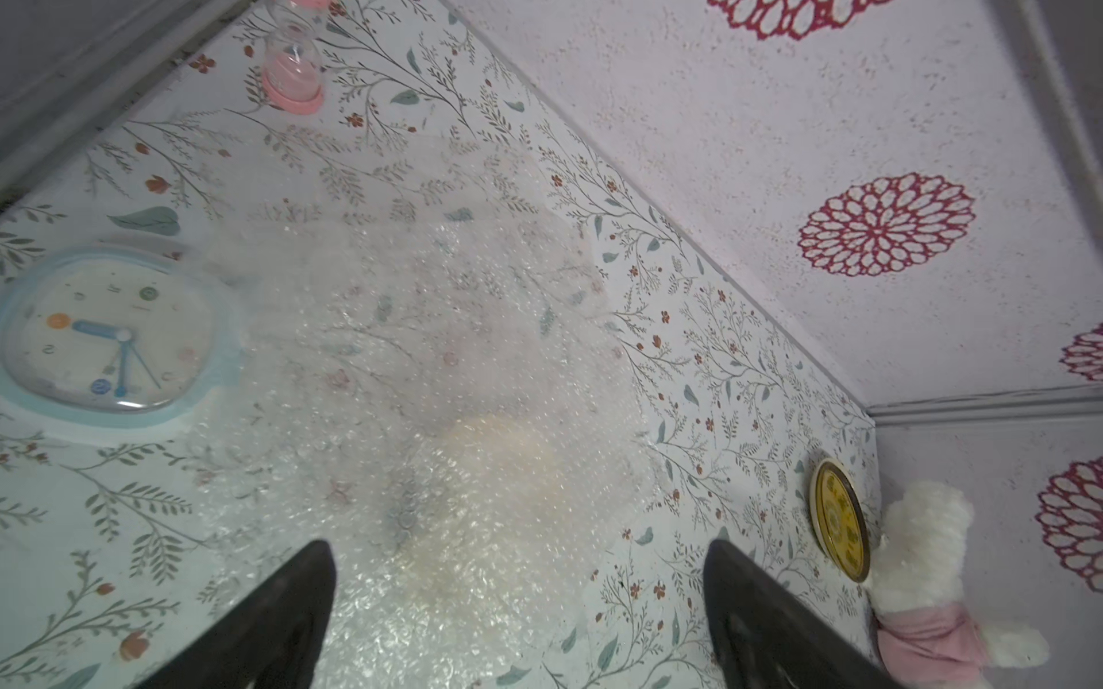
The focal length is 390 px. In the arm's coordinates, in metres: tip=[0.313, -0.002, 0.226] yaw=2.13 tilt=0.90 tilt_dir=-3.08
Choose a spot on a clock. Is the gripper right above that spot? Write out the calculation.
Clock: at (113, 340)
Where the gripper would land: (368, 498)
Gap right in the picture ≈ -0.141 m
Gap up in the picture ≈ 0.081 m
Picture right, in the arm's axes = (cos(yaw), sin(yaw)) = (cos(2.13), sin(2.13)) = (-0.531, 0.848)
Picture up, in the arm's axes = (-sin(yaw), cos(yaw)) = (-0.848, -0.531)
Move = gap right * picture right + gap up * picture up = -0.141 * (-0.531, 0.848) + 0.081 * (-0.848, -0.531) = (0.006, -0.163) m
Target = tip + move = (0.313, -0.002) + (0.006, -0.163) = (0.319, -0.165) m
Distance to move = sqrt(0.006^2 + (-0.163)^2) = 0.163 m
Lined up (within 0.02 m)? 0.163 >= 0.02, so no
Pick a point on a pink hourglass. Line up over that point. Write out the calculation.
Pink hourglass: at (293, 66)
Where the gripper would land: (368, 498)
Gap right in the picture ≈ -0.090 m
Gap up in the picture ≈ 0.310 m
Picture right, in the arm's axes = (cos(yaw), sin(yaw)) = (cos(2.13), sin(2.13)) = (-0.531, 0.848)
Picture up, in the arm's axes = (-sin(yaw), cos(yaw)) = (-0.848, -0.531)
Move = gap right * picture right + gap up * picture up = -0.090 * (-0.531, 0.848) + 0.310 * (-0.848, -0.531) = (-0.215, -0.241) m
Target = tip + move = (0.313, -0.002) + (-0.215, -0.241) = (0.098, -0.243) m
Distance to move = sqrt((-0.215)^2 + (-0.241)^2) = 0.323 m
Lined up already (within 0.02 m)? 0.323 >= 0.02, so no
